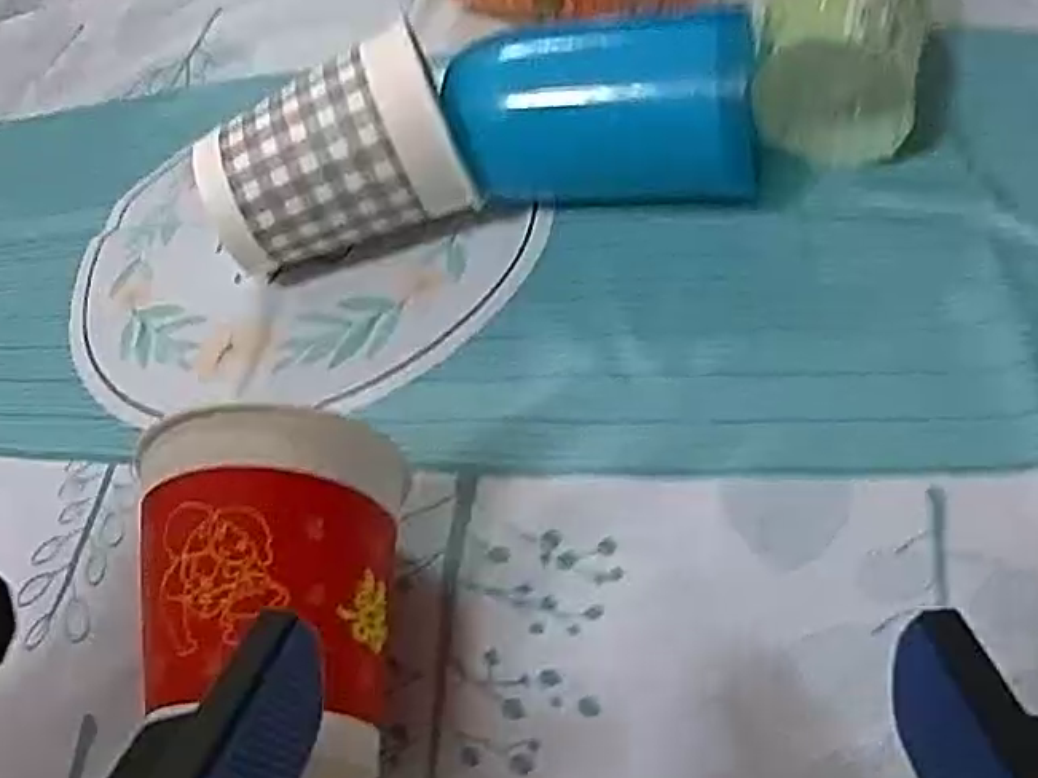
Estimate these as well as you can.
> Rotate the picture 90 degrees clockwise. Does the blue cup at (644, 104) end up below or above the red cup at (271, 507)?
Below.
> Facing the camera, which way do I nudge the red cup at (271, 507) so it gets nearer the blue cup at (644, 104), my right or left?
Left.
> If the blue cup at (644, 104) were picked up and set down right beside the red cup at (271, 507), would it have moved mostly toward the camera or away from the camera?
Toward the camera.
> Adding atmospheric haze in post, where far objects fade toward gray, which of the blue cup at (644, 104) or the red cup at (271, 507) would fade more toward gray?
The blue cup.
